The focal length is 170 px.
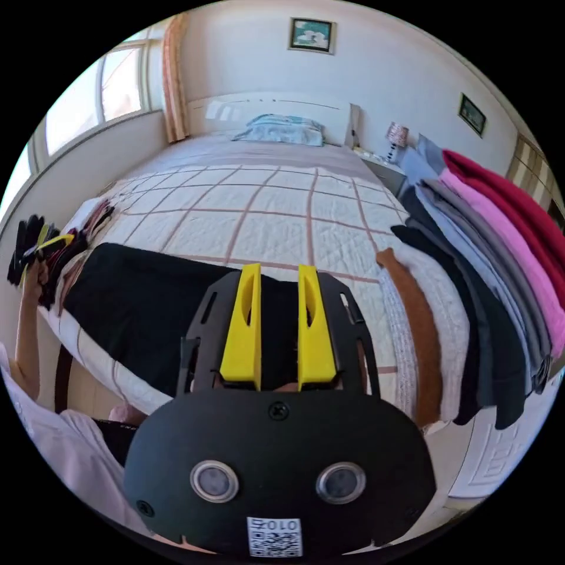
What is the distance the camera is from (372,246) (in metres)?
0.47

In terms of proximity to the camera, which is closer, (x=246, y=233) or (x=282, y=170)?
(x=246, y=233)

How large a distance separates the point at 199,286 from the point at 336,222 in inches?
18.23

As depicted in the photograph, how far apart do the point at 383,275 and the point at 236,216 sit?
1.534 feet

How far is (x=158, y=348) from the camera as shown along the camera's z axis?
0.26 m

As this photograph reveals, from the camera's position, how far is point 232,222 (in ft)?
1.57

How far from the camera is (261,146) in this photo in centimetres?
109.7

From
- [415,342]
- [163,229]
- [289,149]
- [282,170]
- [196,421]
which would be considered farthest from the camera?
[289,149]

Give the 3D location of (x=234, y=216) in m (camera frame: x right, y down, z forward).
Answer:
(-0.157, -0.232, 0.494)

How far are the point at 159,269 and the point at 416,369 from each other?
2.004 feet

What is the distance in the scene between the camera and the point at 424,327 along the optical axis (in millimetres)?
221

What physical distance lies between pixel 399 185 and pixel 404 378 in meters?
2.24

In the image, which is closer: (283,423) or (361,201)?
(283,423)

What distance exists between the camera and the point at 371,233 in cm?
50.5

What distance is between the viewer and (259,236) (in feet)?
1.48

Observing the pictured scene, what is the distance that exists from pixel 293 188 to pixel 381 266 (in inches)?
19.22

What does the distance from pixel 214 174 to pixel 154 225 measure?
44.8cm

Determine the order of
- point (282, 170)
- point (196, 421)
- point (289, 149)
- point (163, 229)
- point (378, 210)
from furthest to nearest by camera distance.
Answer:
point (289, 149) > point (282, 170) > point (378, 210) > point (163, 229) > point (196, 421)

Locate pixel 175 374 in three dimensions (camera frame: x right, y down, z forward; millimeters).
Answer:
(-197, 157, 242)

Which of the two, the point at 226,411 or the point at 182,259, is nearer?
the point at 226,411

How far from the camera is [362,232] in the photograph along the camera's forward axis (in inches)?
19.86

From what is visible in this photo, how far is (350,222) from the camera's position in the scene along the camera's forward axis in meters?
0.53

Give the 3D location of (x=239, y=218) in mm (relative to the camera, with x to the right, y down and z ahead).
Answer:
(-140, -226, 491)
